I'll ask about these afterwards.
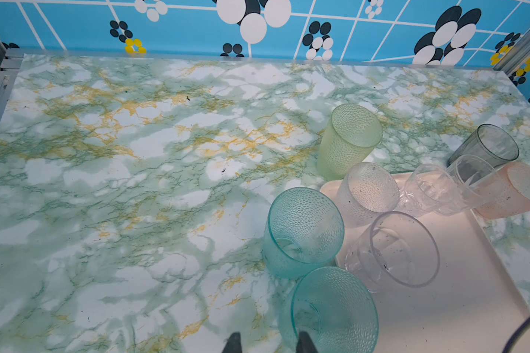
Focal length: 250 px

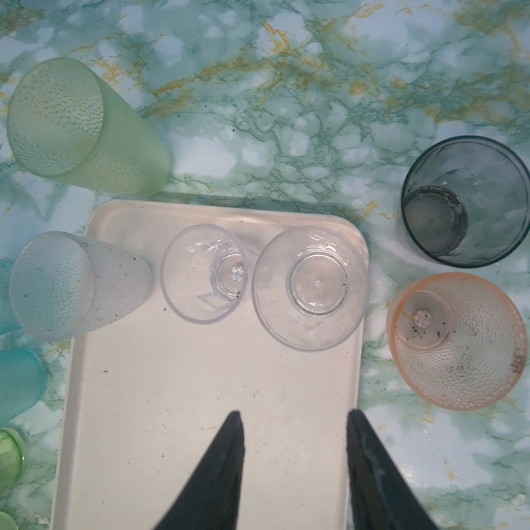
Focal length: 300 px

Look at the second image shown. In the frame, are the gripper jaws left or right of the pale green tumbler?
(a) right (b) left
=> a
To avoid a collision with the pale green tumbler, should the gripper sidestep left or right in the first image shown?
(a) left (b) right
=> a
